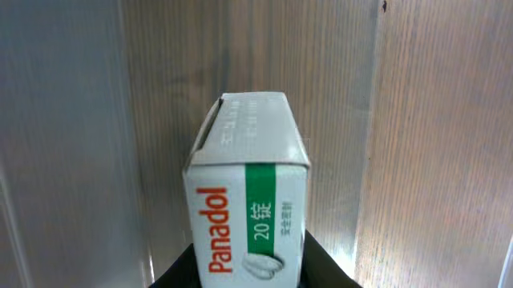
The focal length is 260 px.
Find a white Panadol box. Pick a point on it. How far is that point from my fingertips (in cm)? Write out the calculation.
Where the fingertips would meet: pixel (255, 236), depth ≈ 9.5 cm
White Panadol box: pixel (246, 171), depth ≈ 5.2 cm
Ahead = object depth − fingertip depth = 5.2 − 9.5 = -4.3 cm
Right of the fingertips ≈ -0.1 cm
Down from the fingertips ≈ -2.8 cm
Distance = √(ahead² + right² + down²) = √((-4.3)² + (-0.1)² + (-2.8)²) = 5.1 cm
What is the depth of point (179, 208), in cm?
13.1
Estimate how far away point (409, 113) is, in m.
0.131
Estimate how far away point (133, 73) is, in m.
0.113
